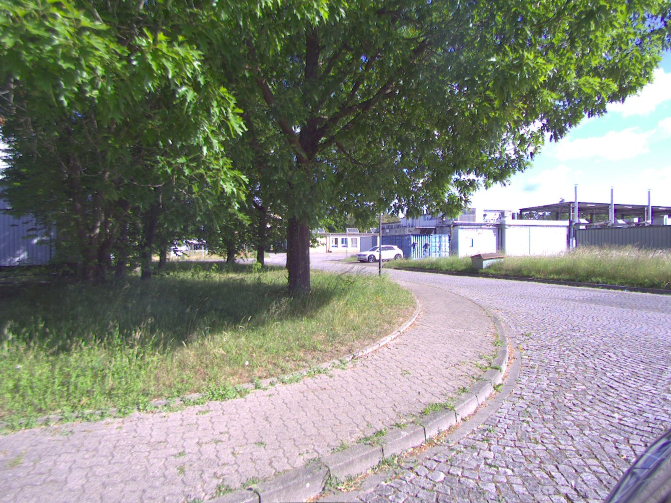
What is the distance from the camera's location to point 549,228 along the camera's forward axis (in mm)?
48761

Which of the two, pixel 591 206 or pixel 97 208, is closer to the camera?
pixel 97 208

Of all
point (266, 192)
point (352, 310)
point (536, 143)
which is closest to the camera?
point (266, 192)

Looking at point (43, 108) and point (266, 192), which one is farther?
point (266, 192)

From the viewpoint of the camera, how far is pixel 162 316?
20.5 ft

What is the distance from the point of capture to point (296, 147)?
4.56 meters

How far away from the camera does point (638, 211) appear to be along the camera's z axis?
67.5 metres

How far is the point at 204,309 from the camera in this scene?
7.05 metres

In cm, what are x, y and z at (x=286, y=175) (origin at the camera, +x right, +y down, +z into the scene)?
(-64, -94, 536)

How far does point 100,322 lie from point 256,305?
2.35 m

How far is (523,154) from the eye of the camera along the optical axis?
884cm

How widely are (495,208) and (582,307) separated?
153ft

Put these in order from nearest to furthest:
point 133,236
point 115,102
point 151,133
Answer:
1. point 115,102
2. point 151,133
3. point 133,236

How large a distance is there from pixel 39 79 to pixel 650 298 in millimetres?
14410

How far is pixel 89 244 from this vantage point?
10.7m

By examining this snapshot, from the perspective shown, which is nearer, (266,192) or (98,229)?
(266,192)

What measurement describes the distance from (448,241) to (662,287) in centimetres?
2878

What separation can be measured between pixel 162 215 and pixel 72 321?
8.24 feet

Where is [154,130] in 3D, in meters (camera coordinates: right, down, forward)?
(-1.44, -0.93, 3.24)

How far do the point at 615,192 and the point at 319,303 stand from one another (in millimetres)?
63715

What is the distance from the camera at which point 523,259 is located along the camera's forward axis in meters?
22.1

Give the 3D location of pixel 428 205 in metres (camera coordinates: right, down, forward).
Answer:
(1.77, -0.85, 8.05)

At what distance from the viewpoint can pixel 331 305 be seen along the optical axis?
7.96 meters
